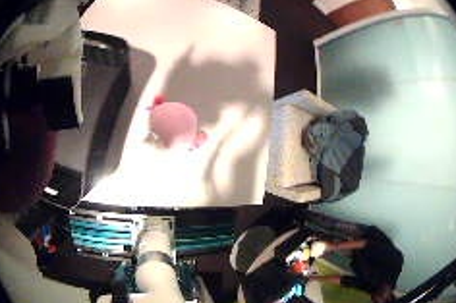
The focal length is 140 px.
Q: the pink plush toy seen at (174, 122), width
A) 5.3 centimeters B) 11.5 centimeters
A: B
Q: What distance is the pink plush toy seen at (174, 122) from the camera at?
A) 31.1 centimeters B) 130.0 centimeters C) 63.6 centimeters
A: A
